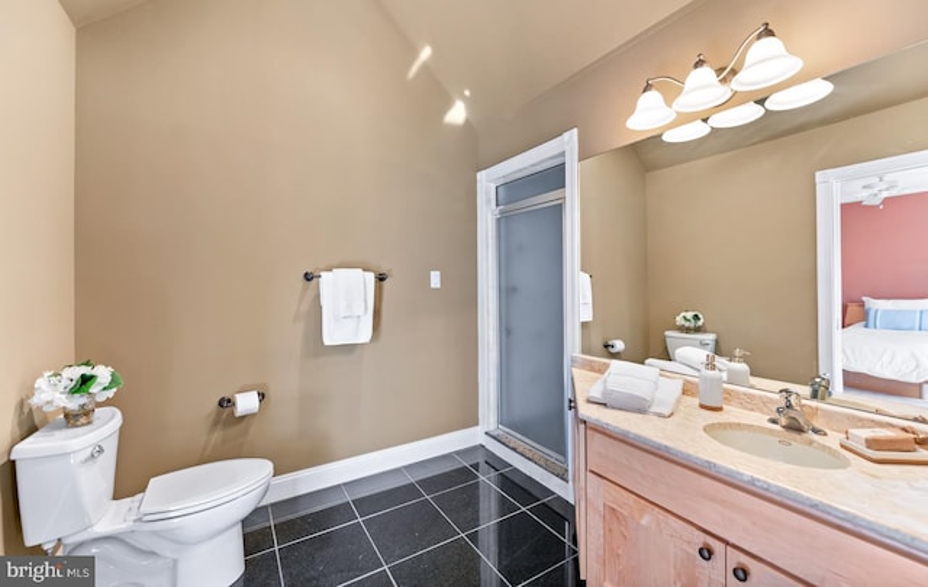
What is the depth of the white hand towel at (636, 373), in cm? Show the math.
Edge pixels: (608, 366), (660, 376)
True size ≈ 21.1 cm
Size in the image = √((660 - 608)² + (376 - 366)²) = 53 px
Focal length ≈ 370 px
Depth = focal length × true size / size in the image = 370 × 21.1 / 53 = 147.3 cm
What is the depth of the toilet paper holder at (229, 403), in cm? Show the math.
Edge pixels: (217, 404), (265, 396)
True size ≈ 25.6 cm
Size in the image = √((265 - 217)² + (404 - 396)²) = 49 px
Depth = focal length × true size / size in the image = 370 × 25.6 / 49 = 193.3 cm
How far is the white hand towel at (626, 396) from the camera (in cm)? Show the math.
Edge pixels: (603, 394), (654, 394)
True size ≈ 18.6 cm
Size in the image = 654 - 603 = 51 px
Depth = focal length × true size / size in the image = 370 × 18.6 / 51 = 134.9 cm
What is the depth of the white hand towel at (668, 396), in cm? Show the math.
Edge pixels: (672, 377), (661, 417)
True size ≈ 15.3 cm
Size in the image = √((672 - 661)² + (417 - 377)²) = 41 px
Depth = focal length × true size / size in the image = 370 × 15.3 / 41 = 138.1 cm
